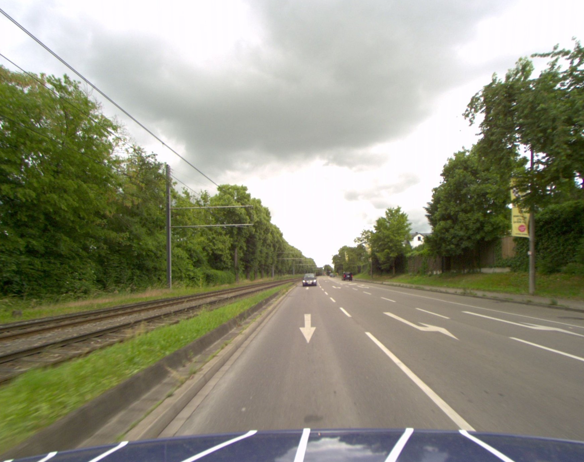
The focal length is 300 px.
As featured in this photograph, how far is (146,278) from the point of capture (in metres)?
25.8

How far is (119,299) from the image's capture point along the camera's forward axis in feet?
63.8

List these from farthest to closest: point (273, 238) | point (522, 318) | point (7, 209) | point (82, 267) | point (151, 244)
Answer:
1. point (273, 238)
2. point (151, 244)
3. point (82, 267)
4. point (7, 209)
5. point (522, 318)

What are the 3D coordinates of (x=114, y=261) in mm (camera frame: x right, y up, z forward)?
(-12468, -2275, 22114)

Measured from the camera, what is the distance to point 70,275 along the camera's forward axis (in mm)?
18511

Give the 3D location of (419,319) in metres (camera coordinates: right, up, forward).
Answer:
(4.12, -2.86, 9.27)

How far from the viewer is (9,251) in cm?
1463

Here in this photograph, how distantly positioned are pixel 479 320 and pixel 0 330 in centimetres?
1568

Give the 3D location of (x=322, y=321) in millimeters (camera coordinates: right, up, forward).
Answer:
(1013, -2966, 9521)

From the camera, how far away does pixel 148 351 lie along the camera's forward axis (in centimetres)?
548

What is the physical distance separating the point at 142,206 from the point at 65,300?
30.1 ft

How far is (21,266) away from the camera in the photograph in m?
14.8

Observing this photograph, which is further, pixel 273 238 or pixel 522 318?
pixel 273 238

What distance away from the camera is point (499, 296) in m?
16.4

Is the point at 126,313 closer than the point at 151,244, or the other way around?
the point at 126,313

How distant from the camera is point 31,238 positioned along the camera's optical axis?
51.3ft

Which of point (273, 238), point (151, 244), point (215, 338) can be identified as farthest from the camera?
point (273, 238)

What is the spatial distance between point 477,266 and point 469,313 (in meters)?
21.6

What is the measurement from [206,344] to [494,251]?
28165 mm

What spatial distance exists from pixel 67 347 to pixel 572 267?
25.3 meters

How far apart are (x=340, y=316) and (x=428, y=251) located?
31.0 m

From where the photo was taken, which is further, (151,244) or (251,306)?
(151,244)

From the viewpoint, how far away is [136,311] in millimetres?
16001
